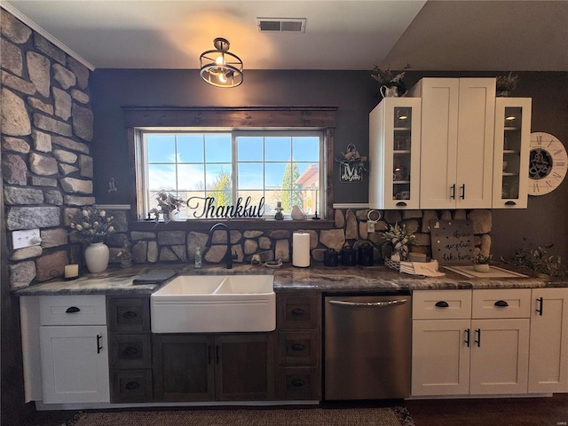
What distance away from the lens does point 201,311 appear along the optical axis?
1.61 m

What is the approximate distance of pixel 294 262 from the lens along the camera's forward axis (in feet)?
7.01

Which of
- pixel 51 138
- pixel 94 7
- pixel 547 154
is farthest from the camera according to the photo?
pixel 547 154

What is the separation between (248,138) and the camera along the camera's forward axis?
234cm

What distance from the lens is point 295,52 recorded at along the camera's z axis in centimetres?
196

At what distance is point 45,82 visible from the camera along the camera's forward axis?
1763 mm

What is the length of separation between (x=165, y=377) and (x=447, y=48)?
11.0ft

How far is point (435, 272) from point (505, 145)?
128 centimetres

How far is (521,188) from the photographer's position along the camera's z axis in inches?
77.0

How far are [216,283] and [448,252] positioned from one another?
85.1 inches

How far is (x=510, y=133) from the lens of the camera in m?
1.99

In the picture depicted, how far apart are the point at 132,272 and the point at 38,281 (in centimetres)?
58

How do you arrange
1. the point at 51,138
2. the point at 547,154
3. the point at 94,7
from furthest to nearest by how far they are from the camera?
the point at 547,154, the point at 51,138, the point at 94,7

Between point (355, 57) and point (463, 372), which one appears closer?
point (463, 372)

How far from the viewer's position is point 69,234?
1.95 m

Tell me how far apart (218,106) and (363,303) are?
6.83 feet

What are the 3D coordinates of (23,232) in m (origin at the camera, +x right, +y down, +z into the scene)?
(-1.77, 0.13, 1.59)

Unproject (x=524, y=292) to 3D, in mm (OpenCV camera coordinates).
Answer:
(1719, 569, 1681)

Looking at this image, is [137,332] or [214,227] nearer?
[137,332]

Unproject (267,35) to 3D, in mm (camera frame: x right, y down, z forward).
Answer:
(-122, -1322, 1743)

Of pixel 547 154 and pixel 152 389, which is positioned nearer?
pixel 152 389

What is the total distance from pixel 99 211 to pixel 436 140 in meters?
2.95

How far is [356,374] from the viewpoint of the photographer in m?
1.67
